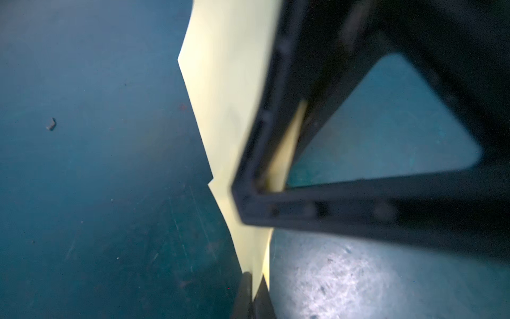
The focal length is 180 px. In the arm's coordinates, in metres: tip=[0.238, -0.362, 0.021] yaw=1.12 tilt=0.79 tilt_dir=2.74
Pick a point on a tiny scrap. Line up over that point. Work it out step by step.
Tiny scrap: pixel (52, 125)
Spot straight below the gripper: (252, 265)
Gap right in the image ≈ -0.157 m
Gap up in the image ≈ 0.093 m
Image right, in the arm's axes = (cos(yaw), sin(yaw)) = (cos(1.12), sin(1.12)) = (0.436, 0.900)
Image up, in the arm's axes = (-sin(yaw), cos(yaw)) = (-0.900, 0.436)
Move = gap right × image right + gap up × image up = -0.157 × (0.436, 0.900) + 0.093 × (-0.900, 0.436) = (-0.152, -0.101) m
Target = tip + move = (0.238, -0.362) + (-0.152, -0.101) = (0.086, -0.463) m
Distance to move = √((-0.152)² + (-0.101)²) = 0.182 m
Lined up before moving (within 0.02 m)? 0.182 ≥ 0.02, so no
